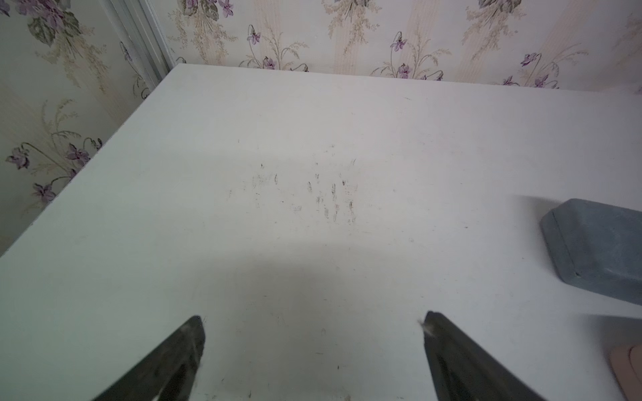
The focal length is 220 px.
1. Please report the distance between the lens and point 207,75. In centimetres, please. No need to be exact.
Point 207,75 lies at roughly 38 cm from the camera.
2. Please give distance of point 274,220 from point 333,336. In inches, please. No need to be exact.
As the crow flies, point 274,220 to point 333,336 is 4 in.
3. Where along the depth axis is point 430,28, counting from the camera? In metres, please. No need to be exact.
Point 430,28 appears at a camera distance of 0.35 m.
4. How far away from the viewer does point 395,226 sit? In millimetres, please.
The depth of point 395,226 is 214 mm.
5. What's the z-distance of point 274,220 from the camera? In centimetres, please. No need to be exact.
The estimated depth of point 274,220 from the camera is 22 cm.
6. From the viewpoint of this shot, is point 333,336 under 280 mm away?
Yes.
